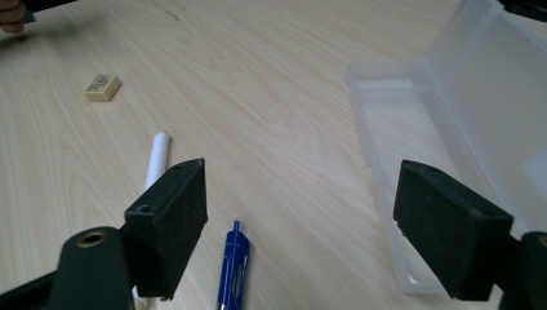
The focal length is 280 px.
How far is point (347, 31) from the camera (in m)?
0.362
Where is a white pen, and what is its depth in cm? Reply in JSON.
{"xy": [160, 145], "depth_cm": 23.7}
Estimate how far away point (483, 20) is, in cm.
21.9
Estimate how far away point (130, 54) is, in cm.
35.7
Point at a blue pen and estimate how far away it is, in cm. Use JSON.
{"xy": [236, 249], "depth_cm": 17.6}
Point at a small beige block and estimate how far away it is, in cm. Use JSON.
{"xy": [103, 87], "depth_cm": 29.3}
